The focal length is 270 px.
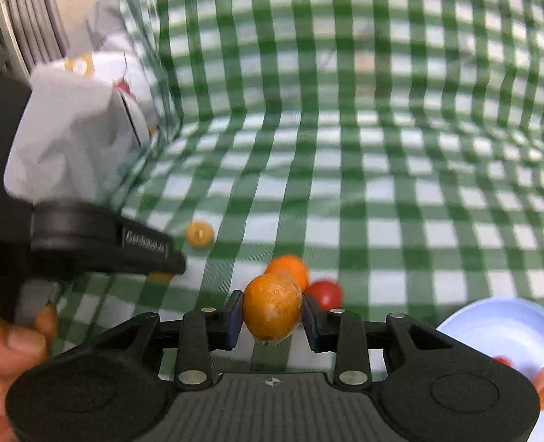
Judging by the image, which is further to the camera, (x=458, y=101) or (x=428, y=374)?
(x=458, y=101)

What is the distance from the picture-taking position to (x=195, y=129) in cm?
44.4

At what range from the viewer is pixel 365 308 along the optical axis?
7.98 inches

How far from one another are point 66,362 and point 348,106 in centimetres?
45.9

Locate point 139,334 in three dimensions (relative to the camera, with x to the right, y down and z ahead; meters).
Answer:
(-0.041, 0.035, 0.072)

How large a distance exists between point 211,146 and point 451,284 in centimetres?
35.7

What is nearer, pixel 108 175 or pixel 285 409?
pixel 285 409

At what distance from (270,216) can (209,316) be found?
0.189 m

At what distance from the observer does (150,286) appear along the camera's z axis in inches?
9.31

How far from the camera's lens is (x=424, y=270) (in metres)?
0.212

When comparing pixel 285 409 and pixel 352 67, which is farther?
pixel 352 67

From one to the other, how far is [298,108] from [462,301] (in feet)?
1.214

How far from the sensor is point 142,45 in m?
0.350

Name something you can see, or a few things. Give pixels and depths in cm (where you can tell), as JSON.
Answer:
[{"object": "orange fruit", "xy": [272, 310], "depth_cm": 12.4}, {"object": "tabletop", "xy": [385, 223], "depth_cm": 25.2}, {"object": "blue plate", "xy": [501, 329]}]

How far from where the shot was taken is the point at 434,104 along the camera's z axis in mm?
371

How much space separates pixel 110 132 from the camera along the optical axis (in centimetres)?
33.3

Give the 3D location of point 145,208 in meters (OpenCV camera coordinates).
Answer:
(-0.153, -0.016, 0.308)

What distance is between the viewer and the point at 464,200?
25.4 centimetres
